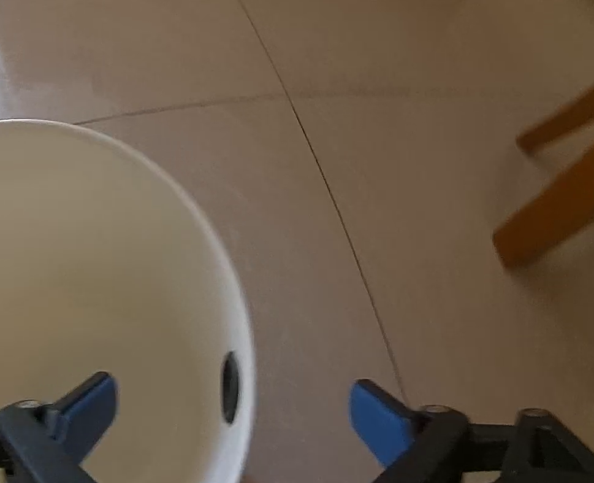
Of point (185, 8) and point (208, 164), which sits deeper in the scene? point (185, 8)
From this vantage point, how far off is point (525, 18)? 92.3 cm
Which of point (466, 160) or point (556, 337) is the shorter distance from the camera? point (556, 337)
I want to know how far point (303, 236) is from the camera. 49.0 cm
